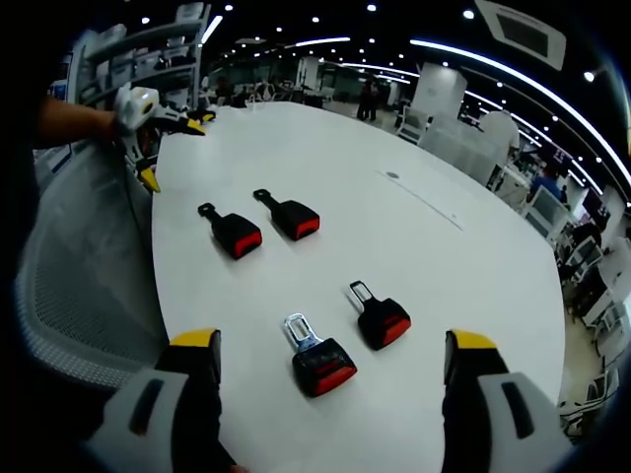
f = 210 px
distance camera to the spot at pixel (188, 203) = 33.6 centimetres
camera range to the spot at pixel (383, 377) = 18.0 centimetres
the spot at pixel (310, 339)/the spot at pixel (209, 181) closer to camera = The spot at pixel (310, 339)
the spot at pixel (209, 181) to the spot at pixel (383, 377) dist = 47.0 centimetres
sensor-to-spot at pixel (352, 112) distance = 479.6 centimetres
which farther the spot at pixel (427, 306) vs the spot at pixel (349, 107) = The spot at pixel (349, 107)
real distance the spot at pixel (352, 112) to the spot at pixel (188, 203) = 569.2 centimetres
